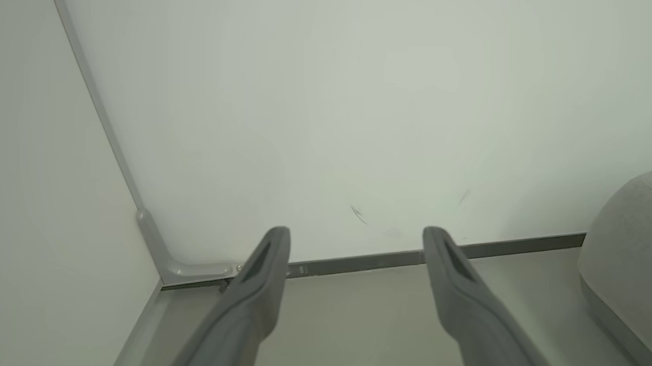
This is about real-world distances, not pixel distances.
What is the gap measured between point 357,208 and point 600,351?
1.893ft

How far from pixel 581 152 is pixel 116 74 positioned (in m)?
1.021

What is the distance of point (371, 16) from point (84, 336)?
746 millimetres

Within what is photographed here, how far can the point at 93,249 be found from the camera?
63.4cm

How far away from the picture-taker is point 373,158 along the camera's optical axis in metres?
0.752

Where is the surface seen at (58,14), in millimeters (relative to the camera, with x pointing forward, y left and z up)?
(612, 460, 291)

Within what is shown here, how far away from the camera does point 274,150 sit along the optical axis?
74.4cm

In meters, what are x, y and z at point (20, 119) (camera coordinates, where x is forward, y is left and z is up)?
(0.519, 0.443, 0.092)

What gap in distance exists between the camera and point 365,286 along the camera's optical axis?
32.48 inches

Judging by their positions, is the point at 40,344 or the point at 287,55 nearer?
the point at 40,344

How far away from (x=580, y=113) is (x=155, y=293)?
3.433 ft

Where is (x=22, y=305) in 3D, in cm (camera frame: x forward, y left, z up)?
(48.3, 41.5, -16.8)

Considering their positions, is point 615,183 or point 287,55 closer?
point 287,55

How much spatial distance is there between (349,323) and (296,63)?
1.829ft

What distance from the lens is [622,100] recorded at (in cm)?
68.3

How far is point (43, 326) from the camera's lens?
0.509m

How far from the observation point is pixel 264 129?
0.724 meters

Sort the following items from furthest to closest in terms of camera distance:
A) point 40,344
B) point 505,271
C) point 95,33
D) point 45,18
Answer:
1. point 505,271
2. point 95,33
3. point 45,18
4. point 40,344

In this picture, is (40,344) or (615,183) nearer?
(40,344)

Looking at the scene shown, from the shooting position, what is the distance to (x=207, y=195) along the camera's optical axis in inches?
31.07

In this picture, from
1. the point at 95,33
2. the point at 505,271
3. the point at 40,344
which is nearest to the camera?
the point at 40,344

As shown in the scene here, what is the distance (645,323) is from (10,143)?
0.994 m

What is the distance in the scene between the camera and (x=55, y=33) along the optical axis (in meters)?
0.600
